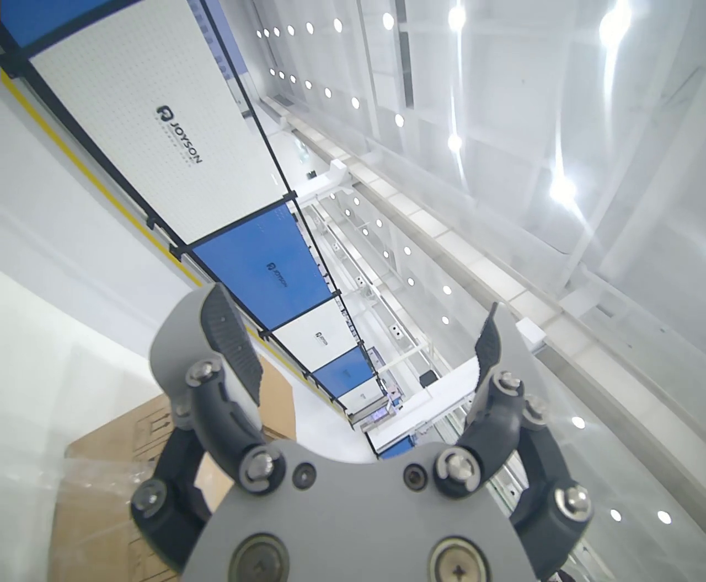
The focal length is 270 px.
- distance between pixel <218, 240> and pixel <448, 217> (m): 7.6
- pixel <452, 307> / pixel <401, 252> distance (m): 2.6
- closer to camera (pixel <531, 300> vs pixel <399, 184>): pixel <531, 300>
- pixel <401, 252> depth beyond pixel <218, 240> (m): 7.1
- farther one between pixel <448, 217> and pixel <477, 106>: pixel <448, 217>
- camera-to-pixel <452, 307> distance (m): 8.6
